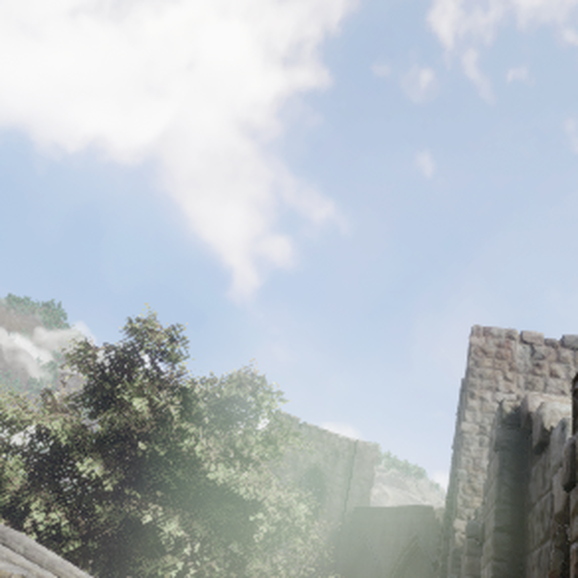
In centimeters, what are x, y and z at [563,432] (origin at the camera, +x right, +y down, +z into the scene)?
(241, 128, 591)

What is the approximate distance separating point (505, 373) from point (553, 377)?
135 cm

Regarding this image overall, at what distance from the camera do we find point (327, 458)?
111 feet

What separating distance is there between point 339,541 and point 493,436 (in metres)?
26.1

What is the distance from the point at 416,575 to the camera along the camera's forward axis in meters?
27.4

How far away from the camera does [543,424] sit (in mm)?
7001

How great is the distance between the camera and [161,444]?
15.7 m

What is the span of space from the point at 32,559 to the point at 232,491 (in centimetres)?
596

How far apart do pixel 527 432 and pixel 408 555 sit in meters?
22.3

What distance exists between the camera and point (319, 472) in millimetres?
33665

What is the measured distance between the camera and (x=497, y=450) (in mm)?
8344

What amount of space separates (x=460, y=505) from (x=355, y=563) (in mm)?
16013

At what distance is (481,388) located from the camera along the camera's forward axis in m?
18.8

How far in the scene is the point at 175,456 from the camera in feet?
54.0

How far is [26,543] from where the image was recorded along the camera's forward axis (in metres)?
11.1

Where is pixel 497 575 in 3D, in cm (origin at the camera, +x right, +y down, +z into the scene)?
(237, 332, 764)

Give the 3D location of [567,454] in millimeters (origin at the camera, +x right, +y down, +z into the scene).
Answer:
(1734, 1045, 4199)
